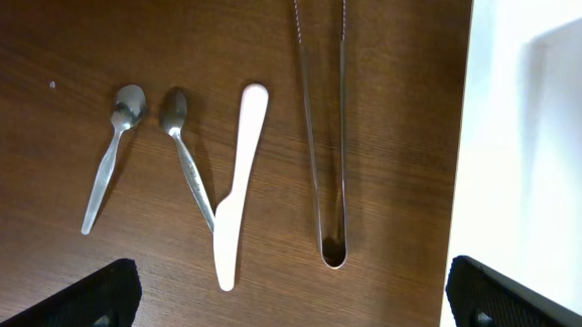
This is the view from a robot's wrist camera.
Query: Estimate the distance between the camera and the spot at pixel (356,164). Measure in cm. Round it. Leave out the unit.
Result: 27
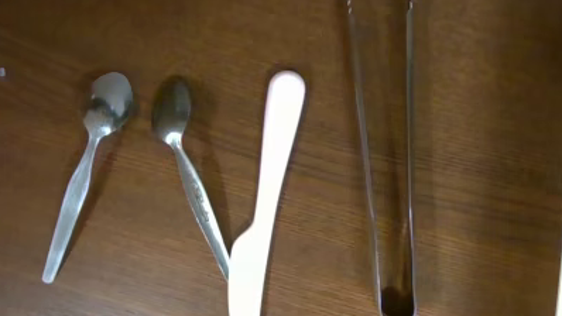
Query: Estimate the distance between the camera and the spot at pixel (270,57). Measure in cm. Round it. Leave out the unit.
Result: 29
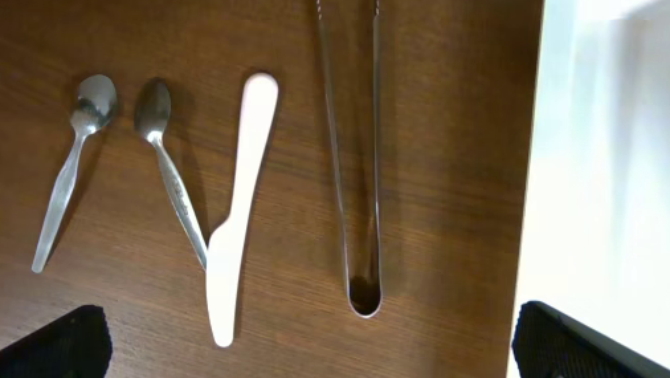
Query: Estimate the distance between the camera and the spot at pixel (313,28). Measure in cm. Round it. Leave out the unit.
Result: 28
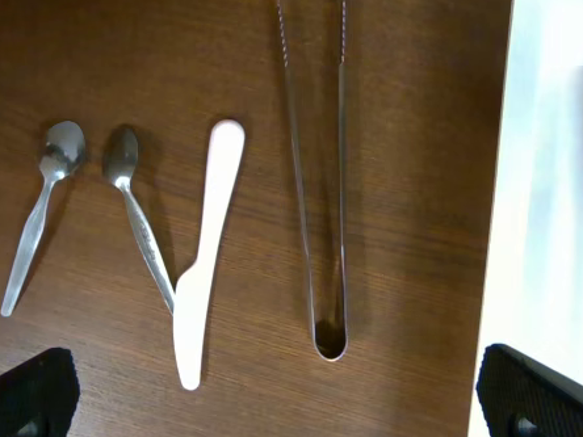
Query: Estimate the distance between the camera and the spot at pixel (167,264). Measure in cm. Round it. Leave out the unit.
Result: 28
